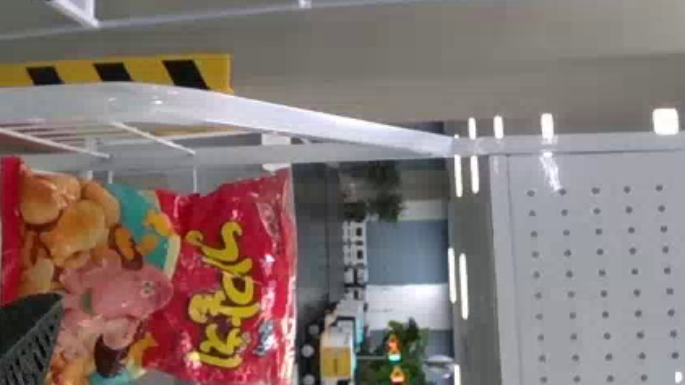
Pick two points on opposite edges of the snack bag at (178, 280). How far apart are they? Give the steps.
True size: about 20.9 cm
Edge pixels: (2, 280), (294, 280)
Apparent size = 294 - 2 = 292 px
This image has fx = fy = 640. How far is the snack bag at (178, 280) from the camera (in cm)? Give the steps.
Depth = focal length * true size / apparent size = 640 * 20.9 / 292 = 45.8 cm
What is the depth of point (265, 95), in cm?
172.2
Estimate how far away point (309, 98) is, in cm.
179.6
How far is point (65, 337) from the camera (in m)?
0.425
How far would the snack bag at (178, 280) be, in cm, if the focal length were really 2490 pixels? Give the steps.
Depth = focal length * true size / apparent size = 2490 * 20.9 / 292 = 178.2 cm
